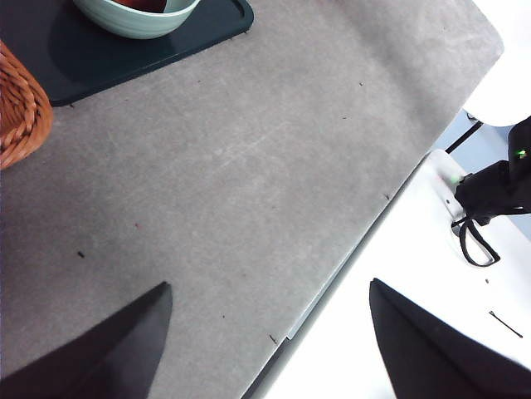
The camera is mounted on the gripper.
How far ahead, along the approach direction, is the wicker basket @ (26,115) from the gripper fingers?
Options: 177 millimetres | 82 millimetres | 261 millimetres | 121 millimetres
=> 121 millimetres
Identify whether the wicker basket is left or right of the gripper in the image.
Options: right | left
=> left
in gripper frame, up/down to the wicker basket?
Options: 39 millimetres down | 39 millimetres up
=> 39 millimetres up
